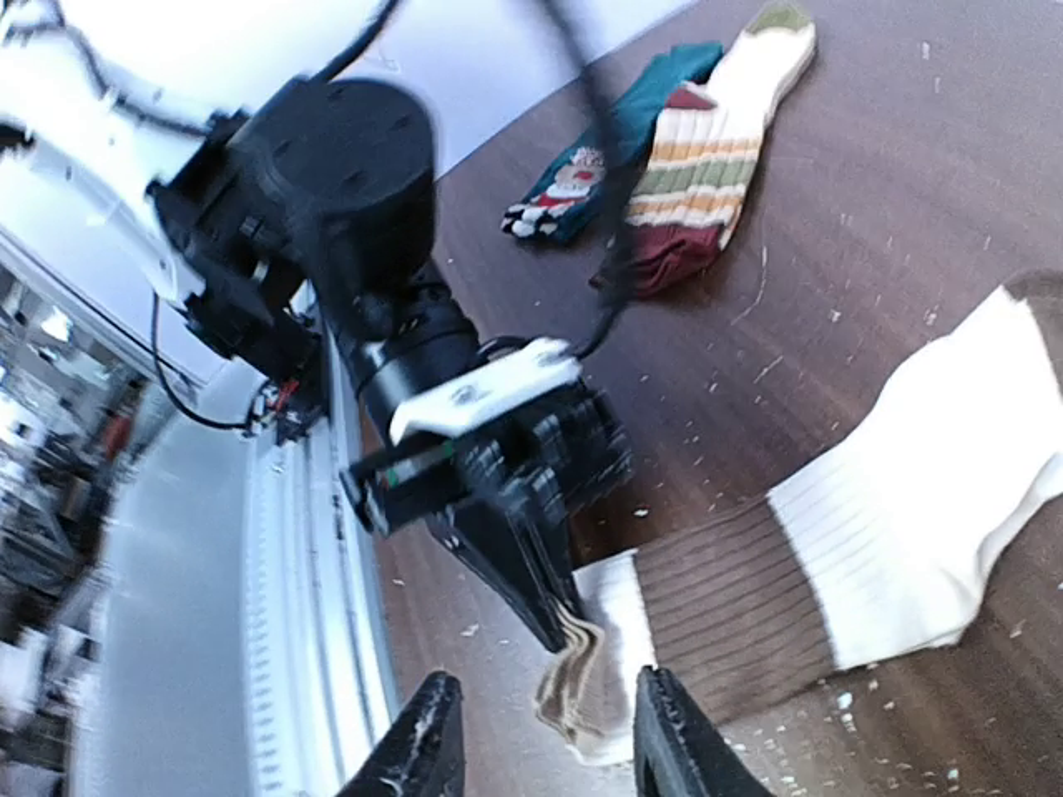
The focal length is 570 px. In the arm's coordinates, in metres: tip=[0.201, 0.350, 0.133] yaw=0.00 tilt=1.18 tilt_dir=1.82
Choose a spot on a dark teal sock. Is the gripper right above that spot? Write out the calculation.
Dark teal sock: at (558, 206)
Spot straight below the gripper: (725, 732)
Offset right in the image ≈ -0.044 m
Offset up in the image ≈ 0.346 m
Image right, in the arm's axes = (cos(yaw), sin(yaw)) = (cos(0.00), sin(0.00)) = (1.000, 0.000)
Image up, in the arm's axes = (-sin(yaw), cos(yaw)) = (0.000, 1.000)
Move = offset right * image right + offset up * image up = -0.044 * (1.000, 0.000) + 0.346 * (0.000, 1.000) = (-0.044, 0.346) m
Target = tip + move = (0.201, 0.350) + (-0.044, 0.346) = (0.157, 0.696) m
Distance to move = sqrt((-0.044)^2 + 0.346^2) = 0.349 m
Lined up (within 0.02 m)? 0.349 >= 0.02, so no
